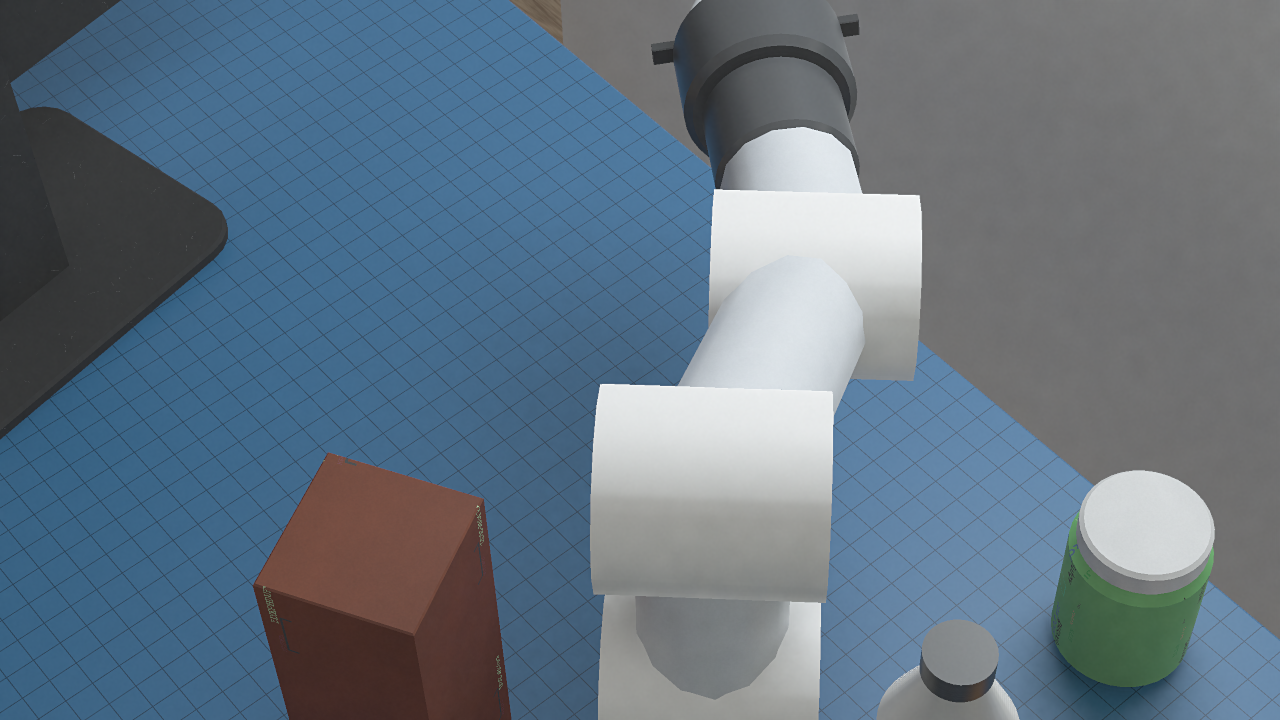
- How far does the jar at [1133, 578] lie from the point of view of this shot (centimeters)? Roughly is fine.
- approximately 104 centimetres
- So how far is the jar at [1133, 578] from the point at [136, 522] (centimeters)? Roughly is fine.
- approximately 50 centimetres
- The point at [172, 93]: less than 60 centimetres from camera?
- nope
- Find the real distance, not the image one, between the point at [64, 298] and the point at [172, 93]. Use centimeters. Roughly is fine.
- approximately 17 centimetres
